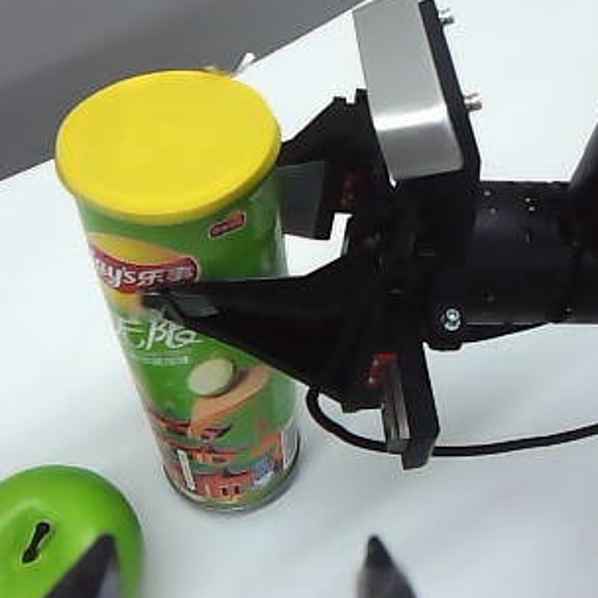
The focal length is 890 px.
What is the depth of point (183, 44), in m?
1.046
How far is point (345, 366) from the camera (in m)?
0.295
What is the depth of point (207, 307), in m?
0.295
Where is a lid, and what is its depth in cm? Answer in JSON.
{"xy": [162, 146], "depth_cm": 28.5}
